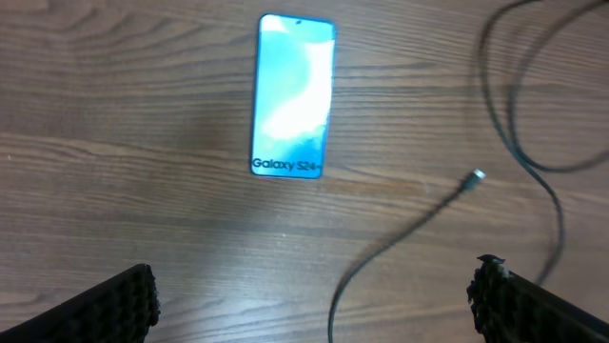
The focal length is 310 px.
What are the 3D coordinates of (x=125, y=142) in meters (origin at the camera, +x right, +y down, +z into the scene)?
(-0.177, -0.029, 0.302)

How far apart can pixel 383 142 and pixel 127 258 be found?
0.299m

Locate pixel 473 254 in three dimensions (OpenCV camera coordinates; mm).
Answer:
(209, 103, 382)

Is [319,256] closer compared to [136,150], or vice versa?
[136,150]

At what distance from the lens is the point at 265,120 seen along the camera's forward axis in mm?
309

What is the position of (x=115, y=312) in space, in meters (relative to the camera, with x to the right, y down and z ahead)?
(-0.045, 0.033, 0.072)

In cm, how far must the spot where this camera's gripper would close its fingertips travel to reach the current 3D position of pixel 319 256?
26.6

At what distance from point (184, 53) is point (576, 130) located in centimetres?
45.5

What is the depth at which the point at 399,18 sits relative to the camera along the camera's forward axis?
1.044 ft

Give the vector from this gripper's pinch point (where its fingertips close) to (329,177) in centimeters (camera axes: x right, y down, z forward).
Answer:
(2.7, -2.8, 24.3)

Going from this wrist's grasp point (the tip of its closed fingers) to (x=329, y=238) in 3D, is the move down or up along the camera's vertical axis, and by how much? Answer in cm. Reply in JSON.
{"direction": "down", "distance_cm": 4.2}

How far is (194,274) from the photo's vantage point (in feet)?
1.101

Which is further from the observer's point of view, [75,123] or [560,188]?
[560,188]

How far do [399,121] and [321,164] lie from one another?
0.099 meters

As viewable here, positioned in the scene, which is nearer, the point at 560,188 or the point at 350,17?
the point at 350,17

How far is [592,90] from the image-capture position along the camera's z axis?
14.35 inches

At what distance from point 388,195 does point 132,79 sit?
0.950 feet

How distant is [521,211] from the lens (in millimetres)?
380

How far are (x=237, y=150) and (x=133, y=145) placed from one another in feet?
0.330

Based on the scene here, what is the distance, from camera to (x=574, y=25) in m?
0.347

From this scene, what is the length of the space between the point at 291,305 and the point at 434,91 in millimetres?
290

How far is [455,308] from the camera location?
39.2 cm

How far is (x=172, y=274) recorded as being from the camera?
1.090 ft

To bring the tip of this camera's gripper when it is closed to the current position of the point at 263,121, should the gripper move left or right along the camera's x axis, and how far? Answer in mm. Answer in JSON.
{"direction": "left", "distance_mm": 41}

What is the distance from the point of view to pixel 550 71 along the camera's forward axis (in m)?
0.353
